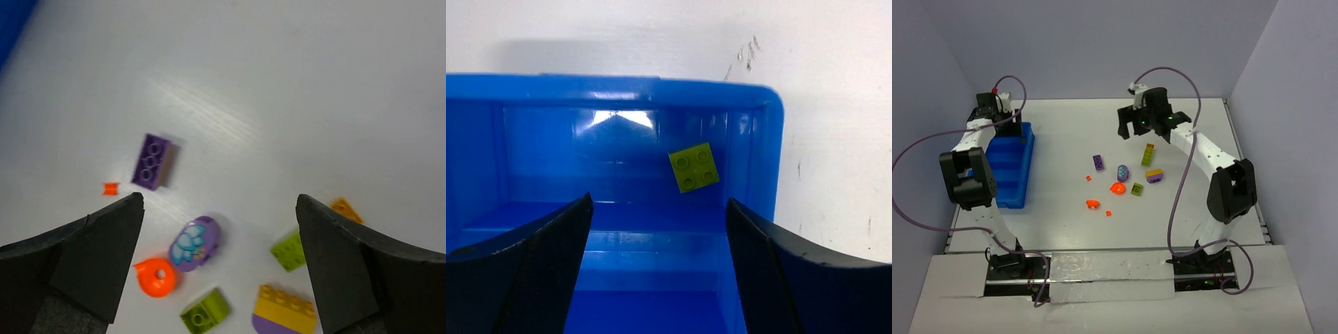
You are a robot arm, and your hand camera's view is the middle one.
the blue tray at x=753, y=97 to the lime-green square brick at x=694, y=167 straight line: 8.0 centimetres
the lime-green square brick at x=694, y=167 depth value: 20.7 centimetres
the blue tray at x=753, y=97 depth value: 13.9 centimetres
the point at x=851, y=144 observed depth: 22.9 centimetres
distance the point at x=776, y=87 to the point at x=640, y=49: 11.3 centimetres
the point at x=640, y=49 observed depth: 21.1 centimetres
